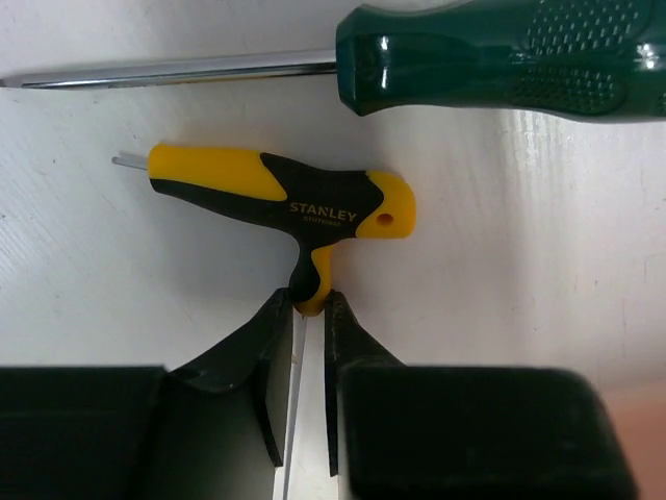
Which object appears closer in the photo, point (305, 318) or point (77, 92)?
point (77, 92)

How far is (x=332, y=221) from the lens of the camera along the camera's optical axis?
0.395 feet

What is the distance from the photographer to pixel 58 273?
0.157 meters

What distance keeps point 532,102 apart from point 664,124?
0.048 meters

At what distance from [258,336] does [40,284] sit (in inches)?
4.64

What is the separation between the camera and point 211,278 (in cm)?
15.1

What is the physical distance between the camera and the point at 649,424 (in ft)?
0.558

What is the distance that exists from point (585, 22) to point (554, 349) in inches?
4.63

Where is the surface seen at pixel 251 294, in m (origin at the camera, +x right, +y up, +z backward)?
(-0.028, -0.015, -0.153)

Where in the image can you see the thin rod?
(299,367)

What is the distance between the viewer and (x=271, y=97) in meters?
0.112

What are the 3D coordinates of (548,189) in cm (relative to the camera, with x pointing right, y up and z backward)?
(6.5, 1.9, -11.9)

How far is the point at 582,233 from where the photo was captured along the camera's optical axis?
0.126 metres

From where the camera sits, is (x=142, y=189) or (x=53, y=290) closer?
(x=142, y=189)

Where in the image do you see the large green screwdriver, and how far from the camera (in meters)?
(500,63), 0.083 meters

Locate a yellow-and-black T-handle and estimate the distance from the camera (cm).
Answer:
(312,203), 11.8 cm

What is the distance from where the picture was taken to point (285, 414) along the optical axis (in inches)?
4.54

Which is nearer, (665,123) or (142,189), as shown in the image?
(665,123)

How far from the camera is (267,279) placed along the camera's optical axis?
0.148 m

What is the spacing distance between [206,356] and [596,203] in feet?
0.382
